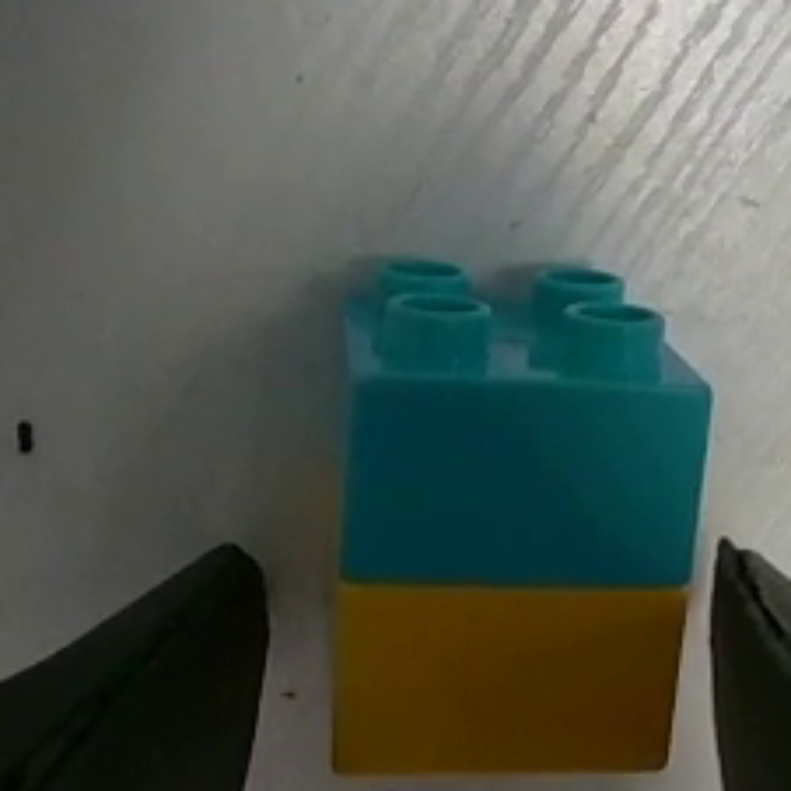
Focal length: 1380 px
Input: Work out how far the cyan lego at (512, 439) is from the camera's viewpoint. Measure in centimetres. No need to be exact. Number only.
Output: 12
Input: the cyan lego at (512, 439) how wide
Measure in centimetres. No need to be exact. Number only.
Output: 3
